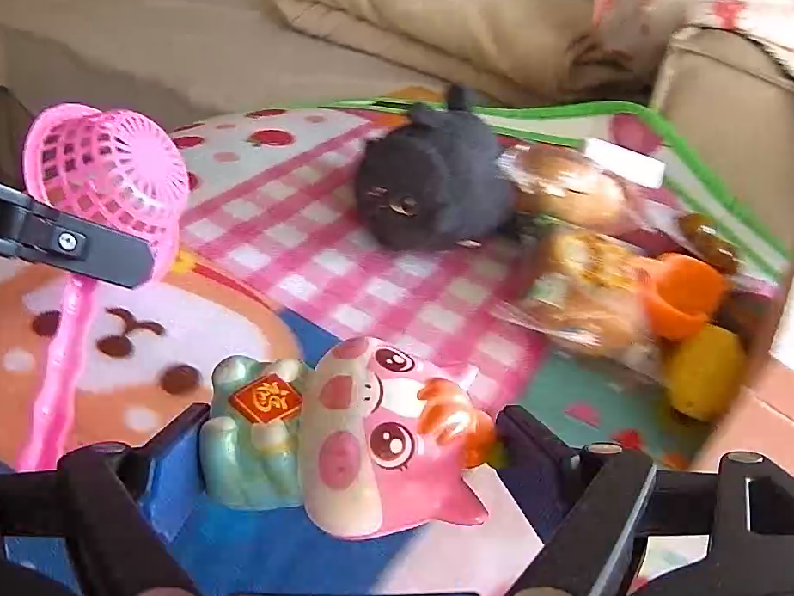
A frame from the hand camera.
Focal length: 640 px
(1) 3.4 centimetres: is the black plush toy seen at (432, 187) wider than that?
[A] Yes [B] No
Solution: [A]
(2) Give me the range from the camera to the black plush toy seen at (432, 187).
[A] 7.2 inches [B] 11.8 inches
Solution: [B]
